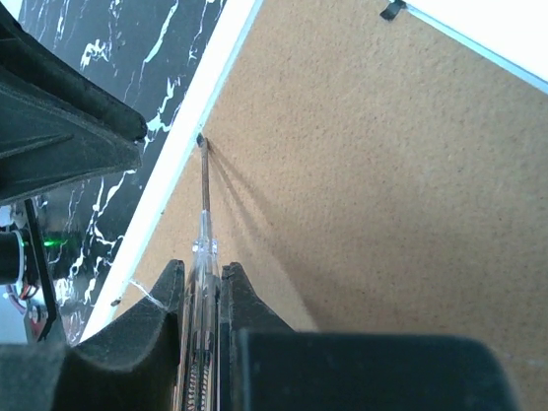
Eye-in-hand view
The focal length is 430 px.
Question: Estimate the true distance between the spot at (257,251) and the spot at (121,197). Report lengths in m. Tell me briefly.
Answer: The distance separating the spot at (257,251) and the spot at (121,197) is roughly 0.17m.

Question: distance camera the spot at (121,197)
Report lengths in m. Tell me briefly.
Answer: From where the picture was taken, the spot at (121,197) is about 0.31m away.

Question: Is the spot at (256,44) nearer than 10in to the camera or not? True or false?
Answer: true

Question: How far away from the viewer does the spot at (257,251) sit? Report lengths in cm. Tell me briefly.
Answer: Relative to the camera, the spot at (257,251) sits at a depth of 18cm.

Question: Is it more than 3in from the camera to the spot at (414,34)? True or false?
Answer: true

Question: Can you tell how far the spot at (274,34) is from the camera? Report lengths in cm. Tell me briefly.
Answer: The distance from the camera to the spot at (274,34) is 17cm.

